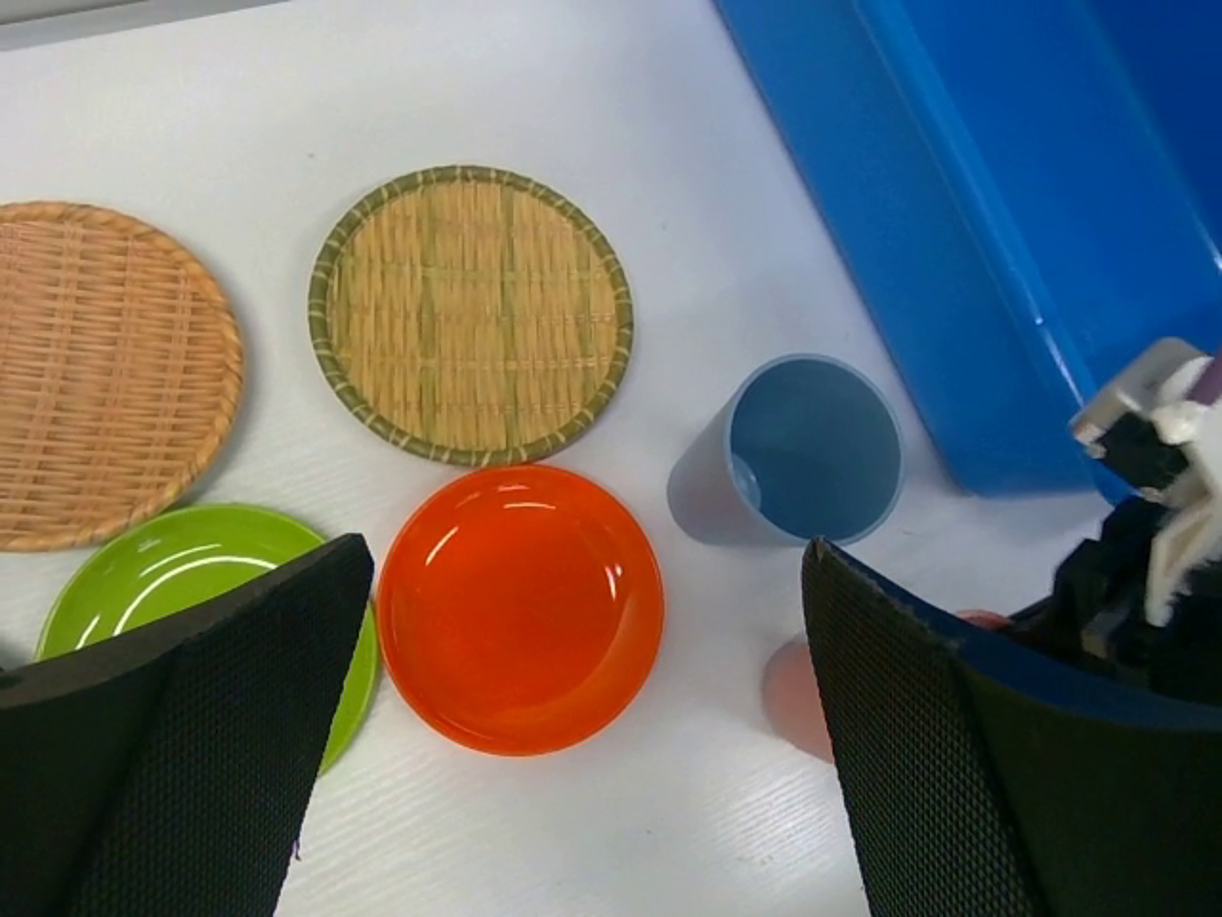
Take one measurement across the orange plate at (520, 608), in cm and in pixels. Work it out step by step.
Actual size: about 15.0 cm
Edge pixels: (520, 465), (520, 755)
Size in pixels = 755 - 465 = 290 px
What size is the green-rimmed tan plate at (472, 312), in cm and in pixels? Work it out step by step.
Actual size: about 17.6 cm
Edge pixels: (310, 317), (632, 317)
Size in pixels = 632 - 310 = 322 px
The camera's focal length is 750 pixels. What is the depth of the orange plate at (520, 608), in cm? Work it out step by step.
Depth = focal length * actual size / size in pixels = 750 * 15.0 / 290 = 38.8 cm
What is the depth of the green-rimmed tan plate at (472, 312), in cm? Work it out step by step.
Depth = focal length * actual size / size in pixels = 750 * 17.6 / 322 = 41.0 cm
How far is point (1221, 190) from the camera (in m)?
0.555
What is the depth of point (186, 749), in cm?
8.6
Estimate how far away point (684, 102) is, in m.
0.500
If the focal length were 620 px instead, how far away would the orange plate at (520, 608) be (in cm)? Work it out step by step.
Depth = focal length * actual size / size in pixels = 620 * 15.0 / 290 = 32.1 cm
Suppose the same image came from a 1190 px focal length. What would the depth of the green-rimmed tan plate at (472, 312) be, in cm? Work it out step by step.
Depth = focal length * actual size / size in pixels = 1190 * 17.6 / 322 = 65.0 cm
